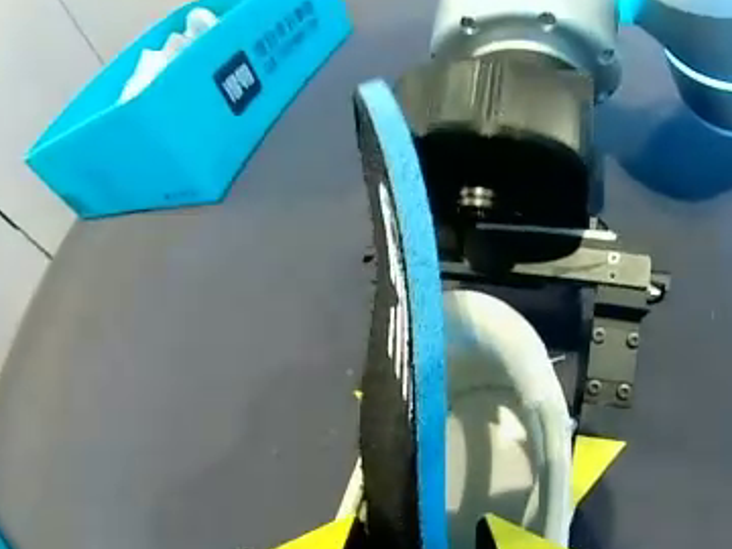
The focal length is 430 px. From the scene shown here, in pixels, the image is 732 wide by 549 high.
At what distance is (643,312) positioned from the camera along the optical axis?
0.136m

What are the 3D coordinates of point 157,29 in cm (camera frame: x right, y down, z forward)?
(-35.0, -41.6, 56.6)

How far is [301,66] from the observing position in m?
0.483

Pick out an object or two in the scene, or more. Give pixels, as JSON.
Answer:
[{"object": "insole", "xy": [397, 324]}, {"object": "shoe", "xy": [507, 407]}]

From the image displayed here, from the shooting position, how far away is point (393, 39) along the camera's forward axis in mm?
513

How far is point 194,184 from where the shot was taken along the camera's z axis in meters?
0.384

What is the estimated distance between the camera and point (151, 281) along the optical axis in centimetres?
37.2

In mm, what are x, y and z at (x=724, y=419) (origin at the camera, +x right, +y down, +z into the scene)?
(191, 69, 160)

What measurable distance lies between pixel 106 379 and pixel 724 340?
1.522 ft

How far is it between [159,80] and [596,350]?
1.208 feet

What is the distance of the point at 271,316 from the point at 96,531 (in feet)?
0.738

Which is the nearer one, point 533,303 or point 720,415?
point 720,415

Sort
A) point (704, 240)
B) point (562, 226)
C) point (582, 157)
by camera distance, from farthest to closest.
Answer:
point (704, 240)
point (562, 226)
point (582, 157)

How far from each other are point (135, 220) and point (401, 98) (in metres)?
0.429

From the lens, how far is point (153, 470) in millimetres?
256

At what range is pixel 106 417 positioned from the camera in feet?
0.982

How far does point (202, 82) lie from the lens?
1.158 ft
